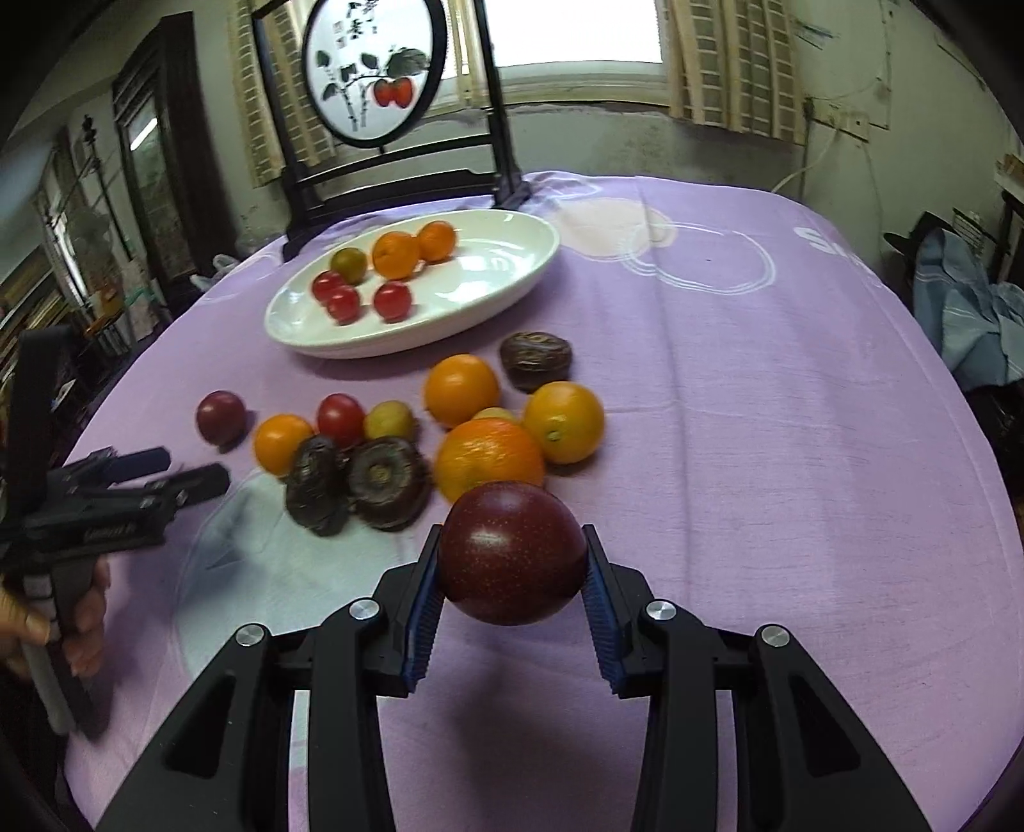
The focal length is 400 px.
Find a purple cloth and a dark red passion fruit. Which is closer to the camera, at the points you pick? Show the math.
Purple cloth: pixel (767, 417), depth ≈ 17.9 cm
Dark red passion fruit: pixel (512, 553), depth ≈ 9.3 cm
Compare the depths: 9.3 < 17.9
Closer: dark red passion fruit
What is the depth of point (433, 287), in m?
0.312
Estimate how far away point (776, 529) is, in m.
0.140
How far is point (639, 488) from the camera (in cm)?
16.9
